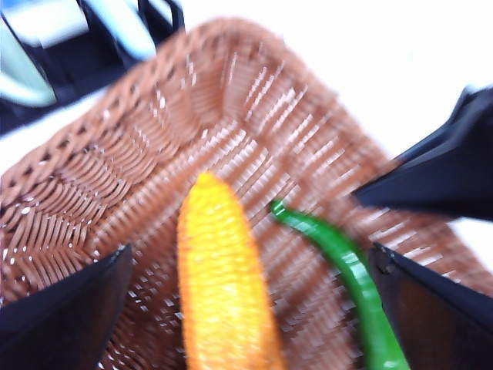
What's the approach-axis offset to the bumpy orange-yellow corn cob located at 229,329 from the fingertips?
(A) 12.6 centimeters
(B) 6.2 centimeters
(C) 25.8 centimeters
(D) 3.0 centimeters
D
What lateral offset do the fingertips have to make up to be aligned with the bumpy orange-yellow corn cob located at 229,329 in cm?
left: 1.2 centimeters
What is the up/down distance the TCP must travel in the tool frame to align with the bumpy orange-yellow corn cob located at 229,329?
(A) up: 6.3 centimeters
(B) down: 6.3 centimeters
B
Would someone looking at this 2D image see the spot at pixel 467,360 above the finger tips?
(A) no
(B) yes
A
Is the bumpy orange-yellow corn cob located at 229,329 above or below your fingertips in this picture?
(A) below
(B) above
A
